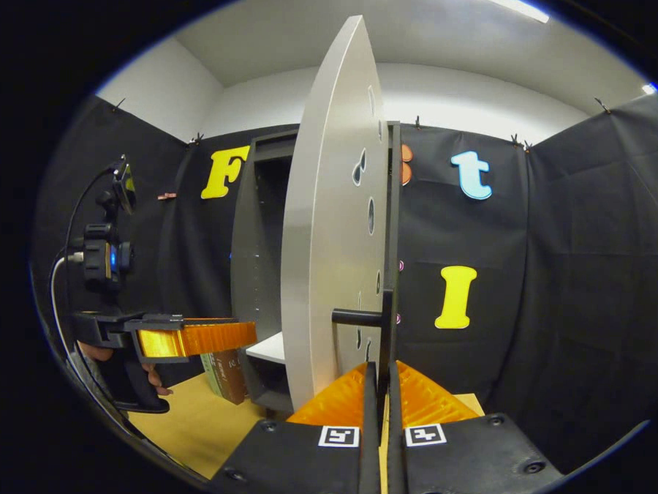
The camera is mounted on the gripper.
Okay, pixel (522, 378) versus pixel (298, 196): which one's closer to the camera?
Pixel (298, 196).
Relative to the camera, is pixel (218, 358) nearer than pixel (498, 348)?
Yes.
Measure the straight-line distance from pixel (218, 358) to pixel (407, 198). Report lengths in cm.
My estimate is 97.6 centimeters.
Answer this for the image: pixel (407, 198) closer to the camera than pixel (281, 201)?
No.
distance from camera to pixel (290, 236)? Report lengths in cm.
Estimated at 11.6 centimeters.
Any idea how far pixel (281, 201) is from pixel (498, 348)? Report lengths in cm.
It comes to 116.4 centimeters.
